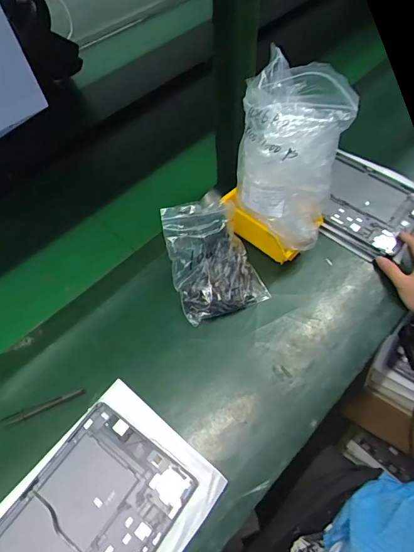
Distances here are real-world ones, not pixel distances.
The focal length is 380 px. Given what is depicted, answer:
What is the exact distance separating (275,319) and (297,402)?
0.124 metres

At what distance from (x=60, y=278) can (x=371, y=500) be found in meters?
0.545

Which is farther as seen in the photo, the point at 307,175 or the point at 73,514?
the point at 307,175

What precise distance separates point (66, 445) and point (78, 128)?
2.649ft

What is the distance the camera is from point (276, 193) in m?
0.541

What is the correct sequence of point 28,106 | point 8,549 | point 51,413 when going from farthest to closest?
point 28,106 → point 51,413 → point 8,549

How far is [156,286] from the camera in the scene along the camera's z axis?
591 millimetres

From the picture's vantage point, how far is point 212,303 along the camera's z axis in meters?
0.572

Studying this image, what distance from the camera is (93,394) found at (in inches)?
20.82

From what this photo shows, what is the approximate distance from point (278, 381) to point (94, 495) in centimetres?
27.4

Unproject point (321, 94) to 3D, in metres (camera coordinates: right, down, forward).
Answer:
(0.157, -0.248, 0.523)

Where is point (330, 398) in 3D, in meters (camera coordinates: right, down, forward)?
(0.166, 0.165, 0.514)

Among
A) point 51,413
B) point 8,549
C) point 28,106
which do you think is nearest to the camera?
point 8,549

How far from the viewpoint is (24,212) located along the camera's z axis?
0.805 meters

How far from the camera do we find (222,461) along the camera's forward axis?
48.1cm

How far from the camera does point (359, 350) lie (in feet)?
1.796

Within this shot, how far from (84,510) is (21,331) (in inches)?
11.67

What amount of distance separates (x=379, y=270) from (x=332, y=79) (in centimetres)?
29.7

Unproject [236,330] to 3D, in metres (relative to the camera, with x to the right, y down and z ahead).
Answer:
(0.045, 0.082, 0.575)

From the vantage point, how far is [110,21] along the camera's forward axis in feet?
4.041

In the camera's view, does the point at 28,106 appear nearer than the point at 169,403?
No

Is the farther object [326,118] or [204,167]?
[204,167]

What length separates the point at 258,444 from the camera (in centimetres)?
49.1
